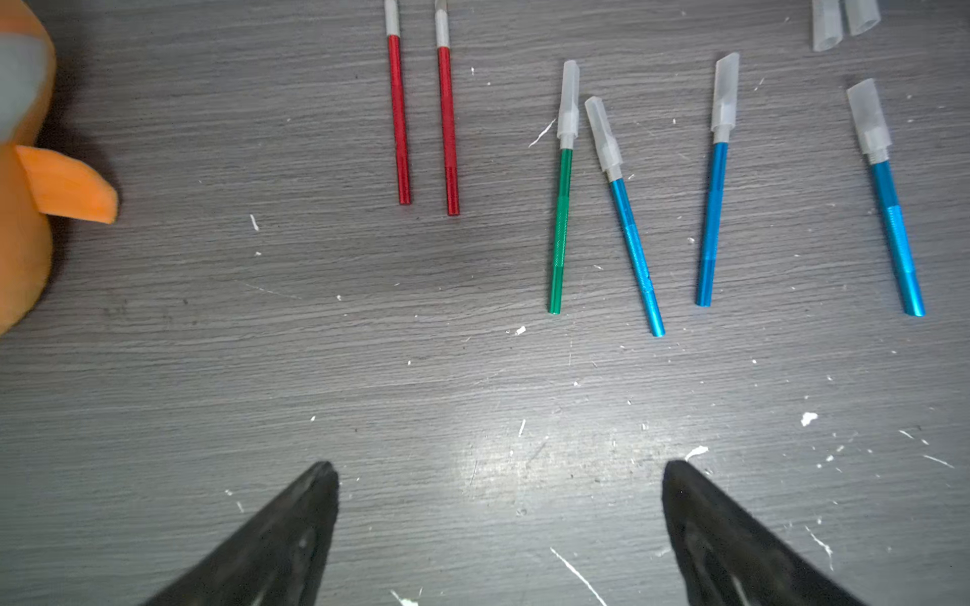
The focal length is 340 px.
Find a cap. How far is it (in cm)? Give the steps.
Location: (864, 97)
Edges: (860, 82), (880, 162)
Size in pixels = sqrt((880 - 860)^2 + (162 - 82)^2) = 82 px
True size ≈ 4.8 cm
Distance from the camera = focal length * true size / size in pixels = 340 * 4.8 / 82 = 19.9 cm
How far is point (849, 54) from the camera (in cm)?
21.6
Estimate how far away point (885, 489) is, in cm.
21.9
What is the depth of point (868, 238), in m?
0.217
